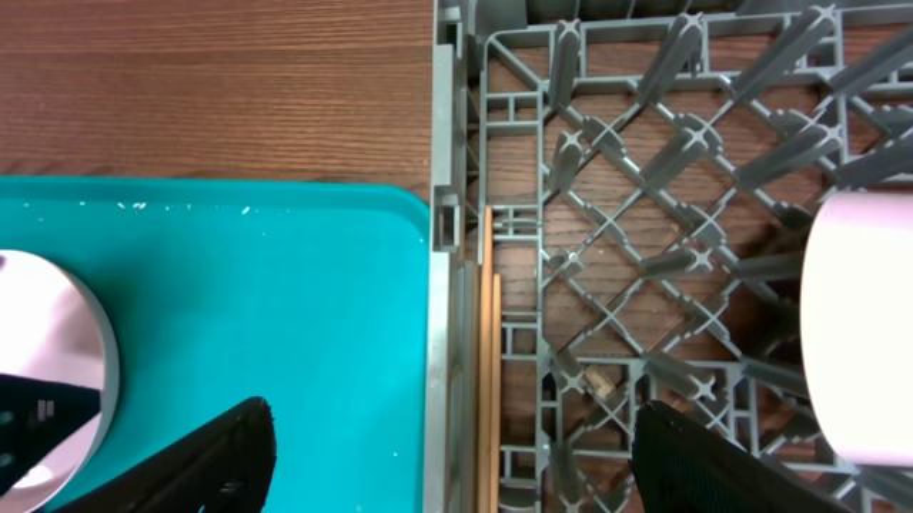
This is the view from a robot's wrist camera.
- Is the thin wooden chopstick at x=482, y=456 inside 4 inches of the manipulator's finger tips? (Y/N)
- N
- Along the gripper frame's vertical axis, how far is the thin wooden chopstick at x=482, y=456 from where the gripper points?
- down by 5.5 inches
